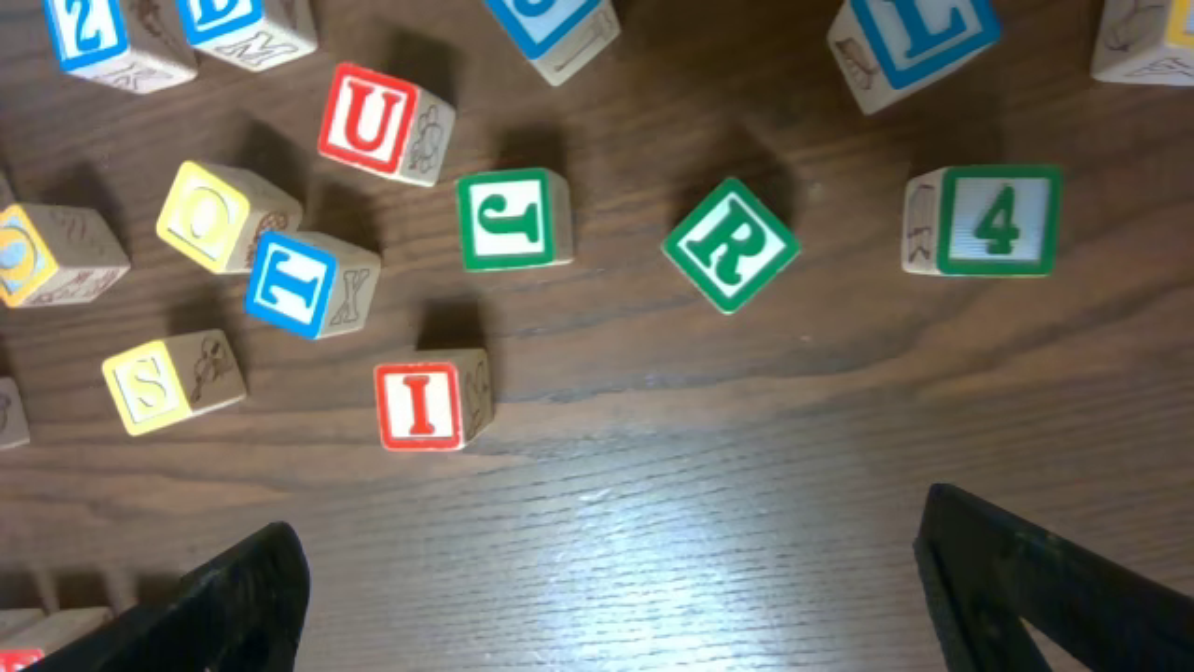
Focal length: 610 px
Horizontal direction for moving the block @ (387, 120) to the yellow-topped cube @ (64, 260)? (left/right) left
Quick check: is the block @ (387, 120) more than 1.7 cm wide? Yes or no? Yes
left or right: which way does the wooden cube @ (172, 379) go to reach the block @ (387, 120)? right
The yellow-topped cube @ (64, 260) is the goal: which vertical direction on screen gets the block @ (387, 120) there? down
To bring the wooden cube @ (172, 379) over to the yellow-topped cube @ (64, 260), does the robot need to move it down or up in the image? up
